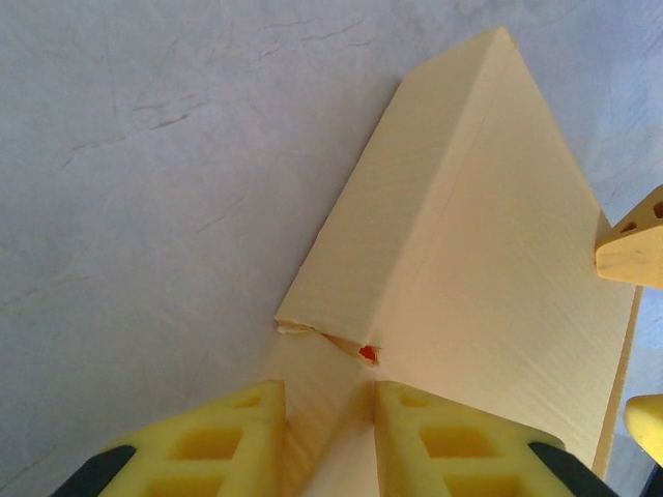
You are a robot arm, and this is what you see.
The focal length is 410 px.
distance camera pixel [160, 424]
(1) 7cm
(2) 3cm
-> (1)
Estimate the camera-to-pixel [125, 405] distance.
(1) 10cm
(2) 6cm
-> (1)
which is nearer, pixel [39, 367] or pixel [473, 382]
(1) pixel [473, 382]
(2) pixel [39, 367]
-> (2)
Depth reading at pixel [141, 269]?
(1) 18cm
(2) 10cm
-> (2)
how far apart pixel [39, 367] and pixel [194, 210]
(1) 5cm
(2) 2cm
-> (1)
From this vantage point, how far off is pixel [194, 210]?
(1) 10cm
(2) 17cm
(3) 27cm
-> (1)
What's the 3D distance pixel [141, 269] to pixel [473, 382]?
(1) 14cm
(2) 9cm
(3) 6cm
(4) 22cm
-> (2)
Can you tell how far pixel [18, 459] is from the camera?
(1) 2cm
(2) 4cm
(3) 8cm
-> (3)
